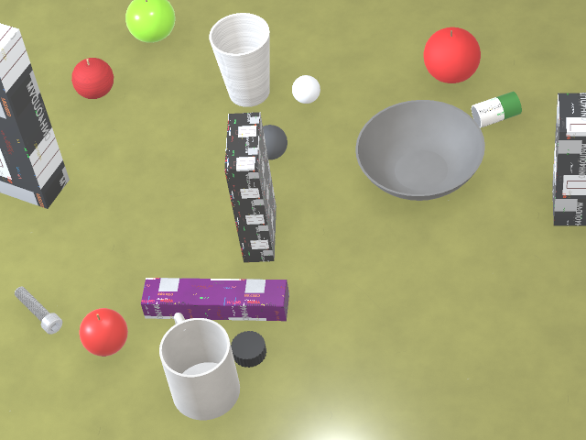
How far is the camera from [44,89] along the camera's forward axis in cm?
215.4

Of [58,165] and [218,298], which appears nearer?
[218,298]

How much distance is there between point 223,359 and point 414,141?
1.550ft

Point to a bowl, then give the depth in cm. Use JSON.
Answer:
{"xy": [420, 149], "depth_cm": 200.1}

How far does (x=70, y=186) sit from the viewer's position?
2.028 metres

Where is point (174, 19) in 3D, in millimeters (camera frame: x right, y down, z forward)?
(-175, -296, 2173)

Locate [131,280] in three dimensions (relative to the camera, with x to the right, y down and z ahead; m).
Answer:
(-0.210, 0.079, 1.913)

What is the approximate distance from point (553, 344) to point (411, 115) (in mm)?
396

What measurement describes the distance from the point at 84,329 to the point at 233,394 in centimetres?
20.5

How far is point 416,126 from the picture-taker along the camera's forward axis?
2.006 meters

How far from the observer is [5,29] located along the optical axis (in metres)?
1.815

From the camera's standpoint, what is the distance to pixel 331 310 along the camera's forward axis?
6.076 feet

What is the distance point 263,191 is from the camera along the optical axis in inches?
71.55

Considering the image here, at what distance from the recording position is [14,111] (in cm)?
185.8

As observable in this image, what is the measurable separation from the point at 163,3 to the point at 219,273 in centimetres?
47.0

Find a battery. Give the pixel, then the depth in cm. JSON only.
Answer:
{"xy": [496, 109], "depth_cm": 199.9}

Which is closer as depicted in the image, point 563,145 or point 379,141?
point 563,145

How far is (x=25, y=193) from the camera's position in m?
2.002

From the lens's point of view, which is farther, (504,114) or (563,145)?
(504,114)
